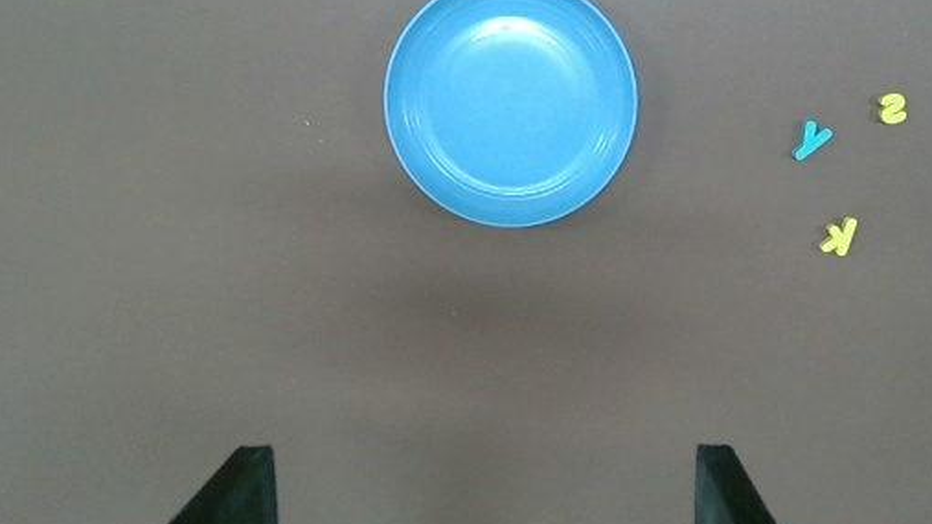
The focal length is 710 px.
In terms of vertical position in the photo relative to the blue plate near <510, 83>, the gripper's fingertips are further down.
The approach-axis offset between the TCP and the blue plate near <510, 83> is 16.3 in.
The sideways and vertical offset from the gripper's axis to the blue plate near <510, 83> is 0.3 in left and 4.4 in up.
